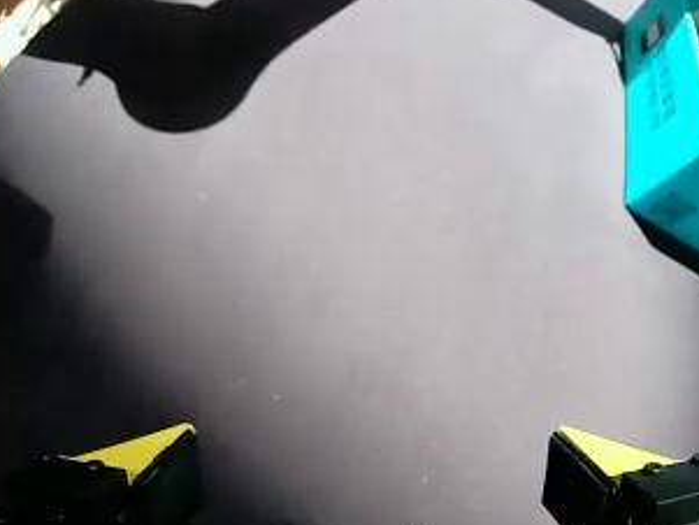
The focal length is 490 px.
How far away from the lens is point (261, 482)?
1.008 feet

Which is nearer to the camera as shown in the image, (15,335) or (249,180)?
(15,335)

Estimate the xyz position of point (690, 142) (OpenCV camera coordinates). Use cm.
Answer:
(32.7, -11.6, 37.8)

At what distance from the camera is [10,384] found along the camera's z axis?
287 millimetres

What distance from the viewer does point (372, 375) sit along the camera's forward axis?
35.1cm

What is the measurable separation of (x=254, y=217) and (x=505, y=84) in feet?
1.02

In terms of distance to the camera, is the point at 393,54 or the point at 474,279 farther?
the point at 393,54

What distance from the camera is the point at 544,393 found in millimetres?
374

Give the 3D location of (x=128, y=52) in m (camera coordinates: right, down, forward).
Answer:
(-0.212, -0.198, 0.402)

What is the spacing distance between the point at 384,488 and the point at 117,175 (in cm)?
31.5

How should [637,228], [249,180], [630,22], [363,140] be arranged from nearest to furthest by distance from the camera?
[249,180], [363,140], [637,228], [630,22]

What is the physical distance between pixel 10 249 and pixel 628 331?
1.794 ft

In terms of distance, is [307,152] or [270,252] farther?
[307,152]

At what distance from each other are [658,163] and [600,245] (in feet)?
0.36

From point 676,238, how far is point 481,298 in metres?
0.28

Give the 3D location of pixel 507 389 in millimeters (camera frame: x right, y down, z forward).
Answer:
(125, 102, 368)

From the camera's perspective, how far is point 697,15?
48.9 cm

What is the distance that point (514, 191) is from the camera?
0.44 meters

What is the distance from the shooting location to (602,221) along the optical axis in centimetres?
45.2

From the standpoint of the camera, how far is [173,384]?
317mm

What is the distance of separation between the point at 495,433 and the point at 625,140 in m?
0.39

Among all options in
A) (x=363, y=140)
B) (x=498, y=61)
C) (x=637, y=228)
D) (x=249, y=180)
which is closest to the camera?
(x=249, y=180)

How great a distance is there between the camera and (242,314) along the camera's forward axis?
0.34 metres
